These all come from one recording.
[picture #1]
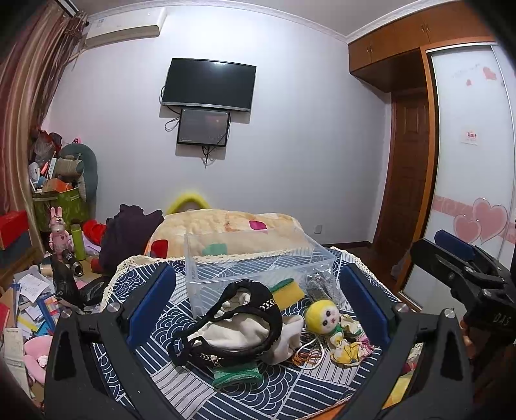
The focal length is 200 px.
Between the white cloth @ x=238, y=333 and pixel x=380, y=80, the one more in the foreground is the white cloth @ x=238, y=333.
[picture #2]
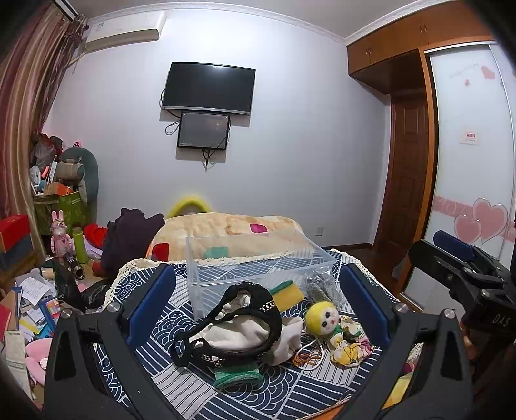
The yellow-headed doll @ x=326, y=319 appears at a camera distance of 219 millimeters.
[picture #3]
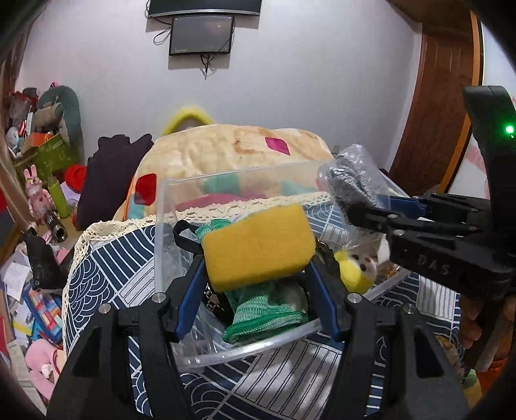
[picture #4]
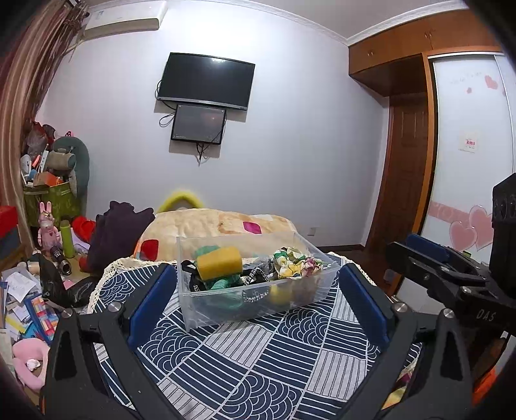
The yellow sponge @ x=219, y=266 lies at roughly 265 millimeters from the camera.
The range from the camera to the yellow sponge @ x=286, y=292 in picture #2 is 232 millimeters.
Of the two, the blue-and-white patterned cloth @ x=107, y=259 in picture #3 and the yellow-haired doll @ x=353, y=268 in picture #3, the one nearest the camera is the yellow-haired doll.
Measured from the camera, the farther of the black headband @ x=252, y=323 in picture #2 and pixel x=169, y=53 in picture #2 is pixel x=169, y=53 in picture #2.
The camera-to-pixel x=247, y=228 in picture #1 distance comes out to 888 millimeters.
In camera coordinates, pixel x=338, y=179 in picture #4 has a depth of 1966 millimeters.
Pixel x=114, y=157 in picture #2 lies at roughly 1317 millimeters from the camera.
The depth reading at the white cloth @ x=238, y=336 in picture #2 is 183 millimeters.
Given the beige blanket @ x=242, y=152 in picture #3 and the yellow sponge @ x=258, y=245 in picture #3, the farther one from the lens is the beige blanket.
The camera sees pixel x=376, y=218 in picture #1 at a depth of 2214 millimeters.
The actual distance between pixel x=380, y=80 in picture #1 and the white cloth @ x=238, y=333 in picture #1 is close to 2574 millimeters.
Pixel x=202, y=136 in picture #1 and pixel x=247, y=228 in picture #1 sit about 925 millimeters from each other.
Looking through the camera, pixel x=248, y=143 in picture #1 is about 1614 millimeters away.
